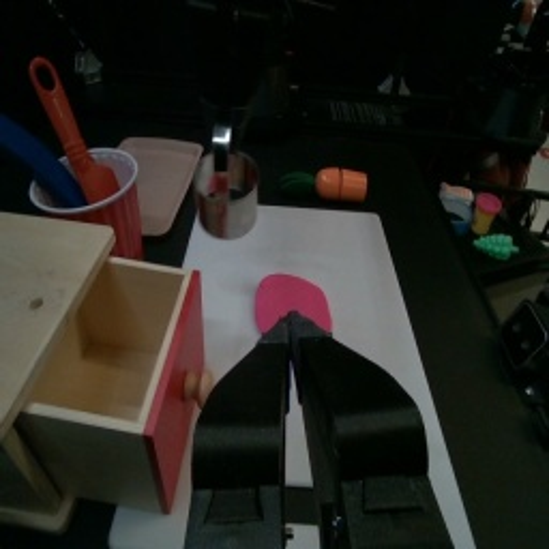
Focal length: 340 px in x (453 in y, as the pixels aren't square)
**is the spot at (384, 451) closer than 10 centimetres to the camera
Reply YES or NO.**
YES.

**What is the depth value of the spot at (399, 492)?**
6.9 centimetres from the camera.

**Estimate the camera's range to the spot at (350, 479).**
The depth is 7.1 centimetres.

